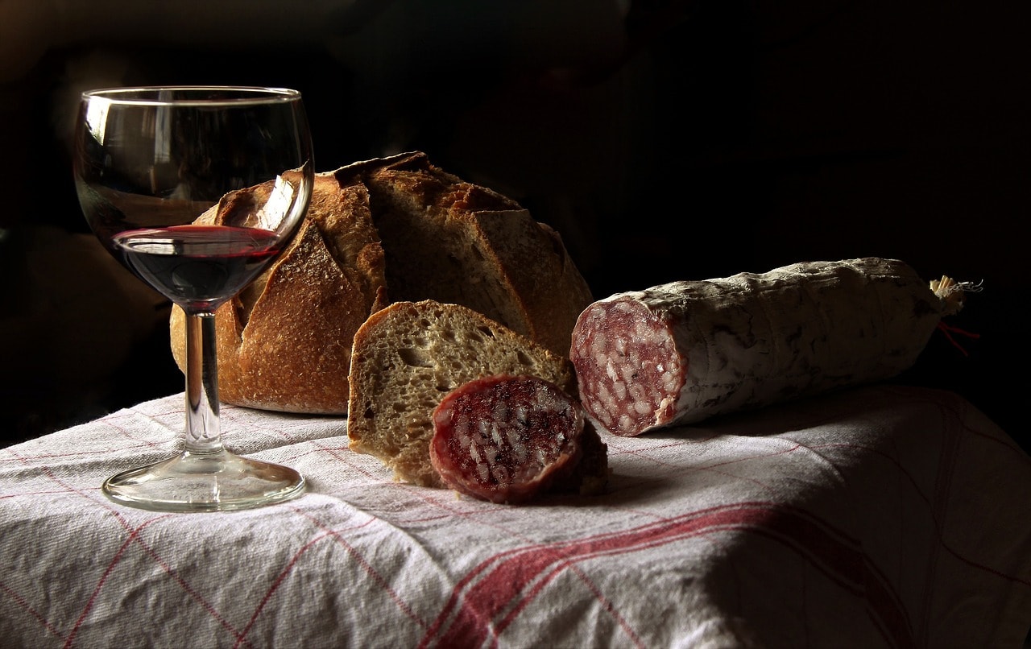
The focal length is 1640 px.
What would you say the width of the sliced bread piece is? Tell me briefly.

roughly 6.7 centimetres

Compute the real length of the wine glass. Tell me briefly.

Around 13.5 centimetres, longest side.

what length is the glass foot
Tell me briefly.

Looks like 6.7 centimetres.

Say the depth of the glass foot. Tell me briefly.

54.2 centimetres from the camera.

